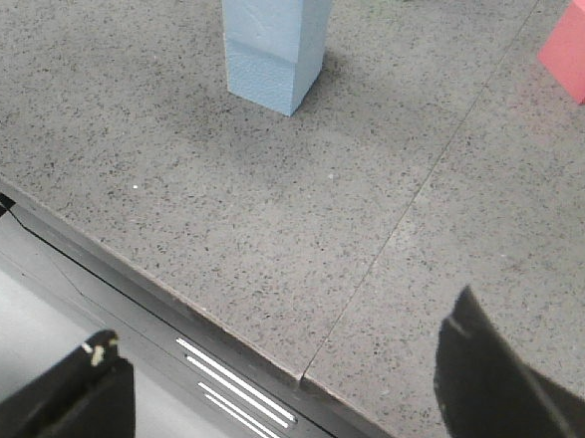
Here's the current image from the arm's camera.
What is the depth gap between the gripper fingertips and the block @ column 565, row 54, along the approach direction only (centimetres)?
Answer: 34.5 centimetres
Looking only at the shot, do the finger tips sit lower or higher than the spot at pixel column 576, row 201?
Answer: Lower
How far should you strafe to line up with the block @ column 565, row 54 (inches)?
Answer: Right: 9.5 inches
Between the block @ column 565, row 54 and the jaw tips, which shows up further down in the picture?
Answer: The jaw tips
